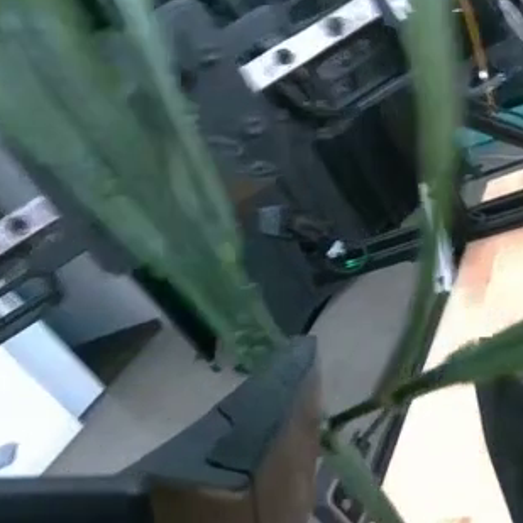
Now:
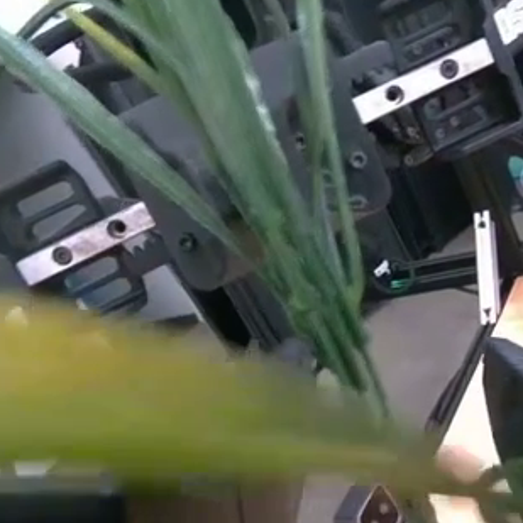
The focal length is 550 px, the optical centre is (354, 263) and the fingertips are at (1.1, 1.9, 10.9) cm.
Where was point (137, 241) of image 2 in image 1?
[44, 236]
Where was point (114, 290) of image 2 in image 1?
[27, 292]
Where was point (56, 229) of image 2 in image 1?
out of view
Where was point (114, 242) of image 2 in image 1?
[16, 241]
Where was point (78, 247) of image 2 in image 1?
out of view
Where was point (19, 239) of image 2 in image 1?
out of view
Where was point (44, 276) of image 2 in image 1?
out of view
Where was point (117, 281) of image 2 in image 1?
[29, 282]
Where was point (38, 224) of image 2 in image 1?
out of view
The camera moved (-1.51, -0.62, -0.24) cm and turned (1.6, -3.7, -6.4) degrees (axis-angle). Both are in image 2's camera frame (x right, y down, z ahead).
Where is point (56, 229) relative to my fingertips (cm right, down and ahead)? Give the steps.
In image 1: out of view, so can't triangulate
Depth by eye ≈ 18.8 cm
Right of the camera = (x - centre x) × depth / focal length = (56 - 354) × 18.8 / 550 = -10.2 cm
Down from the camera = (y - centre y) × depth / focal length = (229 - 263) × 18.8 / 550 = -1.2 cm
From the fingertips = (right, down, depth) - fingertips = (-10.2, -1.2, 18.8) - (1.1, 1.9, 10.9) = (-11.3, -3.1, 7.9) cm
Is that point where the fingertips would close? no
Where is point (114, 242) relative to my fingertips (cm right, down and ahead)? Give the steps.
In image 1: (16, 241)
Lens distortion: small
With the camera's turn undone = (16, 241) rotated by (-1.6, 3.7, 6.4) degrees = (67, 223)
Disparity in x = 67 - 114 = -47 px
Pixels from centre = 67 - 354 = -287 px
Depth = (focal length × move right - pixels from centre × move ahead) / disparity = (550 × (-1.51) - (-287) × (-0.24)) / (-47) = (-830.5 - 68.88) / (-47) = -899.38 / (-47) = 19.1 cm
Right of the camera = (x - centre x) × depth / focal length = (114 - 354) × 19.1 / 550 = -8.3 cm
Down from the camera = (y - centre y) × depth / focal length = (242 - 263) × 19.1 / 550 = -0.7 cm
From the fingertips = (right, down, depth) - fingertips = (-8.3, -0.7, 19.1) - (1.1, 1.9, 10.9) = (-9.4, -2.6, 8.2) cm
Is that point where the fingertips would close? no
